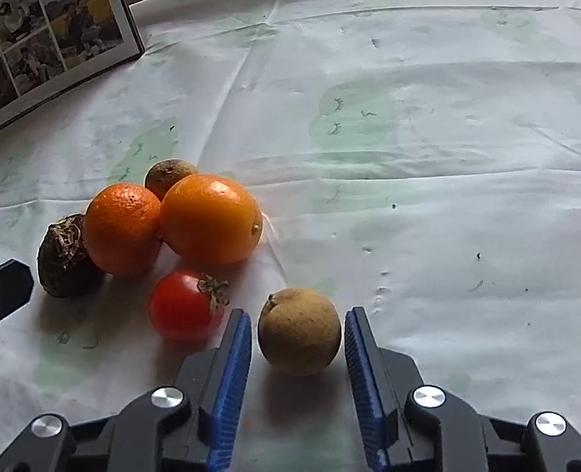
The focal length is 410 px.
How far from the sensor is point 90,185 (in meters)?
0.231

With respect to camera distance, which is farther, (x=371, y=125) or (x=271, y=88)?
(x=271, y=88)

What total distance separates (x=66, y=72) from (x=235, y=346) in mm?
375

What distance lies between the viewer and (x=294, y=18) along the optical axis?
0.305 meters

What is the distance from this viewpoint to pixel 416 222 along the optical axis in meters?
0.155

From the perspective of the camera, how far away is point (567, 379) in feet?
0.337

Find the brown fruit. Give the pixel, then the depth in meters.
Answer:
[300, 330], 0.117 meters

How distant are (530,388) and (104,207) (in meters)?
0.171

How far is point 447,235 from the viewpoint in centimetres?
14.8

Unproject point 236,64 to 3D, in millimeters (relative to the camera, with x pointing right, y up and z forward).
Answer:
(-40, 124, 275)

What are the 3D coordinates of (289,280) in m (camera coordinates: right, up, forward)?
(-0.001, -0.017, 0.154)

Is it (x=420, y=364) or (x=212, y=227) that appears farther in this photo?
(x=212, y=227)

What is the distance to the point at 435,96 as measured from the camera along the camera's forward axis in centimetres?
20.1

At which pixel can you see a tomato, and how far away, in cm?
(186,307), 13.5 cm

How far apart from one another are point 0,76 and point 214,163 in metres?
0.325

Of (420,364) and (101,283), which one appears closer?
(420,364)

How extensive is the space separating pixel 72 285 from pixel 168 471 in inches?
5.08

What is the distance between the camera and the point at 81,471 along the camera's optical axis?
6.4 centimetres

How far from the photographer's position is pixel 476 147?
17.2 centimetres
